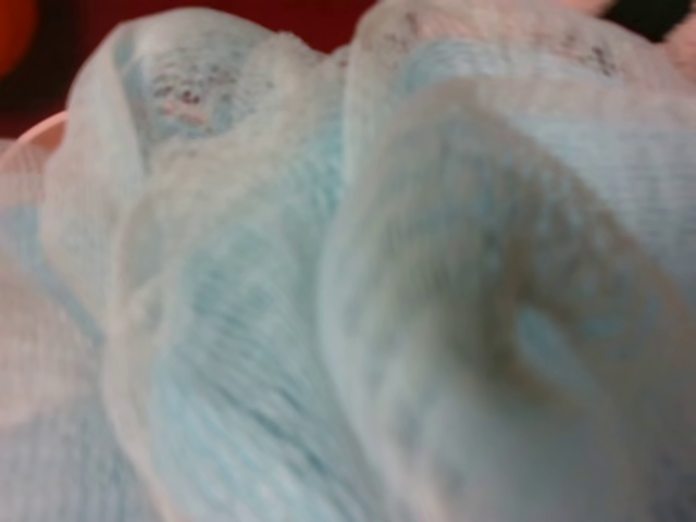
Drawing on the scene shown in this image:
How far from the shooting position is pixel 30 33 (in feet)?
0.918

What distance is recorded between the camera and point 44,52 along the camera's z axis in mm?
296

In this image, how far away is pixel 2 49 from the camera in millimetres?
263

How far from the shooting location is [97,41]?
294 millimetres

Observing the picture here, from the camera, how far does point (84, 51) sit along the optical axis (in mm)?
295
